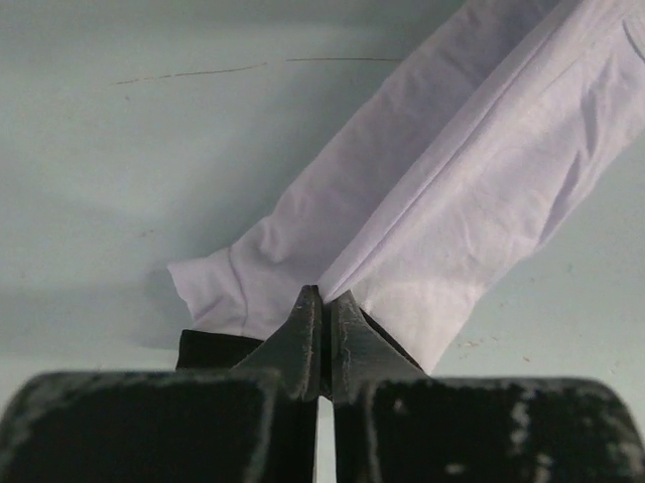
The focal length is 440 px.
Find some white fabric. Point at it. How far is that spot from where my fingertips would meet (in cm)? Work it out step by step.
Where the fingertips would meet: at (329, 297), depth ≈ 14.9 cm
White fabric: at (445, 183), depth ≈ 17.0 cm
Ahead = object depth - fingertip depth = 17.0 - 14.9 = 2.1 cm
Right of the fingertips ≈ 4.5 cm
Down from the fingertips ≈ -4.2 cm
Total distance = √(ahead² + right² + down²) = √(2.1² + 4.5² + (-4.2)²) = 6.5 cm
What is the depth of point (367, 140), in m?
0.181
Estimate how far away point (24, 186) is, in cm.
18.7
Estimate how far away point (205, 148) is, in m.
0.186
